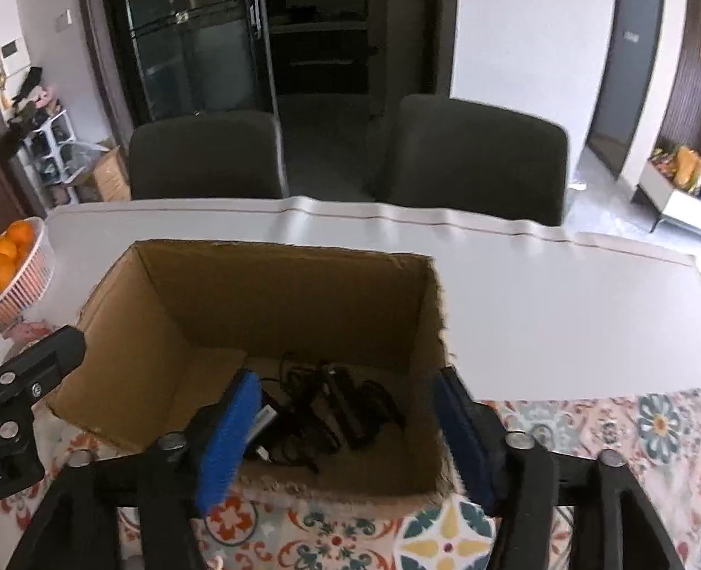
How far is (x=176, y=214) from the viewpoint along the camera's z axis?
20.46 inches

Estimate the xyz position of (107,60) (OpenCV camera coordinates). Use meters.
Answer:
(-1.147, -1.067, 1.032)

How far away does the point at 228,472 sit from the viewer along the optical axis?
0.256 ft

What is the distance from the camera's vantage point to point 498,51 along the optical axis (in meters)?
0.91

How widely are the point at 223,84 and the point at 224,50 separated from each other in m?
0.17

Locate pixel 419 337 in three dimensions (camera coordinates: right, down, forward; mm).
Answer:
(52, 40, 249)

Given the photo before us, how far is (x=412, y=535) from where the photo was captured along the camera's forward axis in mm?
222

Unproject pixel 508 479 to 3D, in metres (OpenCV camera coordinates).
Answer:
(0.037, 0.045, 0.064)

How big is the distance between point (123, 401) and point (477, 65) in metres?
1.32

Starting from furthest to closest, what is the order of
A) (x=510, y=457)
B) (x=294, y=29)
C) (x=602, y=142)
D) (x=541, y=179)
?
(x=602, y=142) → (x=294, y=29) → (x=541, y=179) → (x=510, y=457)

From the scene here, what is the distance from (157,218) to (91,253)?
0.14 m

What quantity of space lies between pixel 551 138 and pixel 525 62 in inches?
26.82

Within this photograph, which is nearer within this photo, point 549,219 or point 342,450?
point 342,450

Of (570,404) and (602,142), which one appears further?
(602,142)

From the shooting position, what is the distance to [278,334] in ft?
0.96

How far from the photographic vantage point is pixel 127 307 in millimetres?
232

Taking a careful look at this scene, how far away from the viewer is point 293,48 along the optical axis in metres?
2.56

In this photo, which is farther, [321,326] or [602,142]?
[602,142]

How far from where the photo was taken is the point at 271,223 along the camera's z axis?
491 mm

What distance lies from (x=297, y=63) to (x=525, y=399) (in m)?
3.28

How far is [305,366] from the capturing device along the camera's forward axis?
323 millimetres

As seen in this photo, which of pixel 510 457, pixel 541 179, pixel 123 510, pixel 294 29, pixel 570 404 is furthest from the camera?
pixel 294 29

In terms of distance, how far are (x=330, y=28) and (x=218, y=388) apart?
3.14 meters
